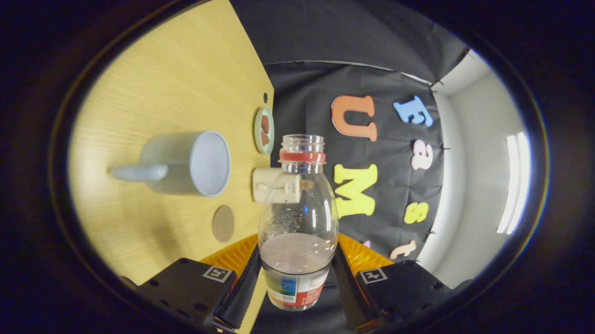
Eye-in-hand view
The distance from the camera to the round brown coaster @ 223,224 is 12.3 inches.
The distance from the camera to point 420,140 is 35.8 inches.
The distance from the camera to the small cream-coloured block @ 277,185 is 4.0 inches.
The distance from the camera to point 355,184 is 34.3 inches.
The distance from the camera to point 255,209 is 20.9 inches.
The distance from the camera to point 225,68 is 10.8 inches.
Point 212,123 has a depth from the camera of 11.0 inches.
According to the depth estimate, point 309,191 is 3.8 inches from the camera.
